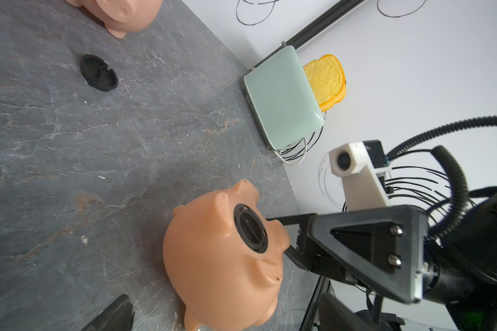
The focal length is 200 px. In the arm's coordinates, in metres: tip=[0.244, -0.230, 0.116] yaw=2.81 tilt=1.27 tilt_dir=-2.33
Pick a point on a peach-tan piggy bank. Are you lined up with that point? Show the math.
Peach-tan piggy bank: pixel (223, 246)
Spot straight below the gripper: (106, 306)
Offset right in the image ≈ 0.026 m
Offset up in the image ≈ 0.032 m
Image right, in the arm's axes = (cos(yaw), sin(yaw)) = (cos(2.81), sin(2.81)) = (-0.946, 0.326)
Image up, in the arm's axes = (-sin(yaw), cos(yaw)) = (-0.326, -0.946)
Move = offset right × image right + offset up × image up = 0.026 × (-0.946, 0.326) + 0.032 × (-0.326, -0.946) = (-0.035, -0.022) m
Target = tip + move = (0.244, -0.230) + (-0.035, -0.022) = (0.209, -0.252) m
Distance to move = √((-0.035)² + (-0.022)²) = 0.041 m
Lined up (within 0.02 m)? 0.041 ≥ 0.02, so no
